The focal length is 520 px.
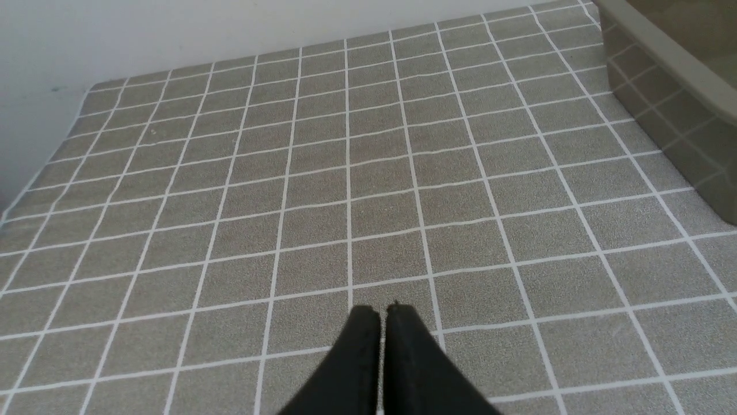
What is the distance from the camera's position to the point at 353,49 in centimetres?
53.3

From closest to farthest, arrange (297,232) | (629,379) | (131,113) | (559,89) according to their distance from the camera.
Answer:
(629,379), (297,232), (559,89), (131,113)

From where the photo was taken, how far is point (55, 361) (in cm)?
29.7

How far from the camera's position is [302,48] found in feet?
1.815

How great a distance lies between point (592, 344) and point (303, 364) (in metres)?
0.147

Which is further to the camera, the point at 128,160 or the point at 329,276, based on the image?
the point at 128,160

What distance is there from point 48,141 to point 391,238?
357 mm

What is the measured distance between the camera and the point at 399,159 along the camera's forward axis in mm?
390

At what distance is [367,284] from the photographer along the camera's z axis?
306mm

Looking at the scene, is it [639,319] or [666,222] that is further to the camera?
[666,222]

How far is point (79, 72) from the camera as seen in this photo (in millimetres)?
562

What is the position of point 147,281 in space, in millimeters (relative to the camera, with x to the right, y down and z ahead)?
(-143, 43, 334)

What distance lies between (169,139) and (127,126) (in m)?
0.057

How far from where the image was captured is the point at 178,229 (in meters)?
0.367

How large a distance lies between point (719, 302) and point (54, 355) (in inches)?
14.32

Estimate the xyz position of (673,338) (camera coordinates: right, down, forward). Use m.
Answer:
(0.148, 0.061, 0.256)

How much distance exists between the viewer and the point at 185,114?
48.3 cm

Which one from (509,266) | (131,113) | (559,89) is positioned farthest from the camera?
(131,113)

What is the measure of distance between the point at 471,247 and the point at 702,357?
0.417ft

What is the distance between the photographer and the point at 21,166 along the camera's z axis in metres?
0.458

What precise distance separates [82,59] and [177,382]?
0.425 meters

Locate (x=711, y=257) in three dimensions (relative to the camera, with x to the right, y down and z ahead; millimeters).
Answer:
(187, 24, 287)

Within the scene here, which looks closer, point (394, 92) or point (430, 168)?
point (430, 168)
